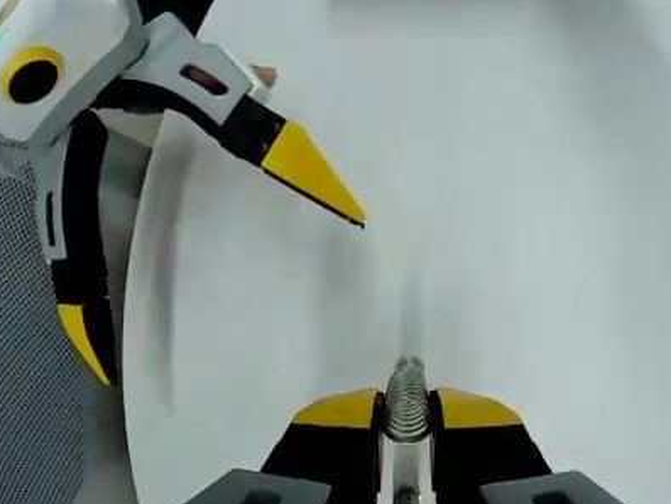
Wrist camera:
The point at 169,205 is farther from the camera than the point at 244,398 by 1.8 in.
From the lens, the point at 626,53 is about 8.6 in away.
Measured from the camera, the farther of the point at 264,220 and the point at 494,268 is the point at 264,220.
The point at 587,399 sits 6.5 in from the camera.
